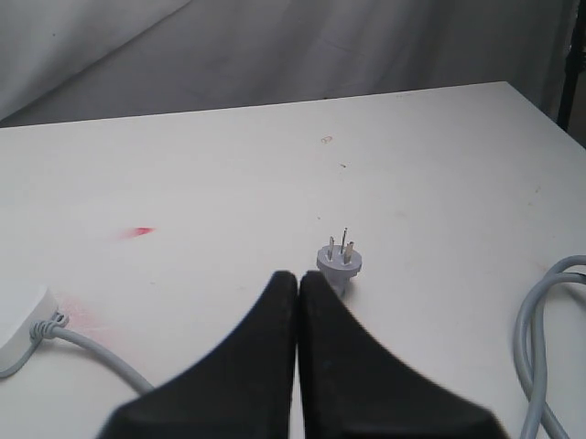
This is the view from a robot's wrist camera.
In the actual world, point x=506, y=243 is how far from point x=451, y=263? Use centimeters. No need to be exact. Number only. 6
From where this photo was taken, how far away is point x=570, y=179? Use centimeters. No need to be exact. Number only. 46
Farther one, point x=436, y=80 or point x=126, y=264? point x=436, y=80
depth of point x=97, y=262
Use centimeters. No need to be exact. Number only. 42
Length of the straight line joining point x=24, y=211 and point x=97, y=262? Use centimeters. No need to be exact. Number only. 14
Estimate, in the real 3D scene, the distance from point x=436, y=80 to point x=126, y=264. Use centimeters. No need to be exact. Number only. 80
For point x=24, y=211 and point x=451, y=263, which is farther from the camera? point x=24, y=211
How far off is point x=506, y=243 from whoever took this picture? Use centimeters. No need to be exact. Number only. 39
